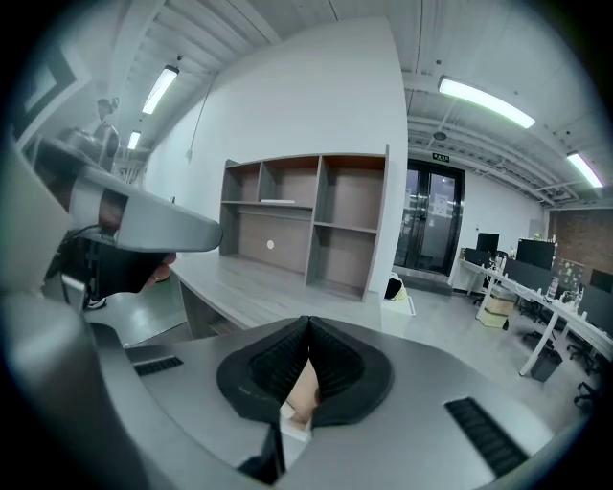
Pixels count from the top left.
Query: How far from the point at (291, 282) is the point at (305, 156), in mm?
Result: Roughly 559 mm
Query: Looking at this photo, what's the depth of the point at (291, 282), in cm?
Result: Roughly 63.8 cm
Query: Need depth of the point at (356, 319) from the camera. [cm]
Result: Roughly 42.6 cm
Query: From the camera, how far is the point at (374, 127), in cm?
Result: Roughly 54.0 cm
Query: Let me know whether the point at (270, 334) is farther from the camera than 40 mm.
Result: Yes
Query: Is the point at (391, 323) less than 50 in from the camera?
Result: Yes
